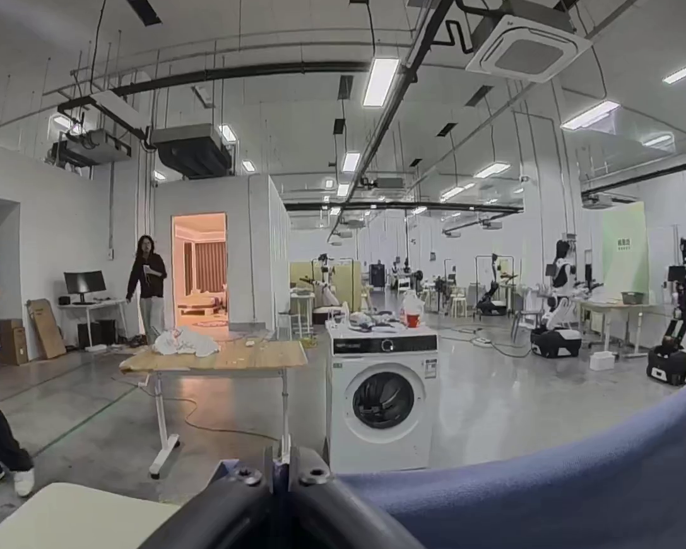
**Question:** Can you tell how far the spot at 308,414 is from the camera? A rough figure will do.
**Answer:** around 2.8 m

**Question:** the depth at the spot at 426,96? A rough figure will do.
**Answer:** around 7.8 m

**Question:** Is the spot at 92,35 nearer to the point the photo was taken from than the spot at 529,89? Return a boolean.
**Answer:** true

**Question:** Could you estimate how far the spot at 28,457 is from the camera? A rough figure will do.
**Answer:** around 1.3 m

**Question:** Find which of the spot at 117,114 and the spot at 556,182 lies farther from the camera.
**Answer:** the spot at 556,182

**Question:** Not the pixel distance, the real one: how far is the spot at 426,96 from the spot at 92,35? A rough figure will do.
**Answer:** around 7.1 m

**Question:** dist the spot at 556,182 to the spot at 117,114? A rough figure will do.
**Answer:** around 7.8 m

